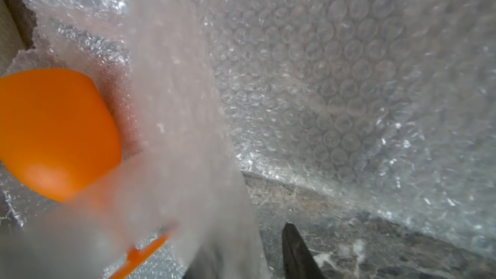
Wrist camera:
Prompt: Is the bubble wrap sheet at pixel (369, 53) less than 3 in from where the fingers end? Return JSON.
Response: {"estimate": false}

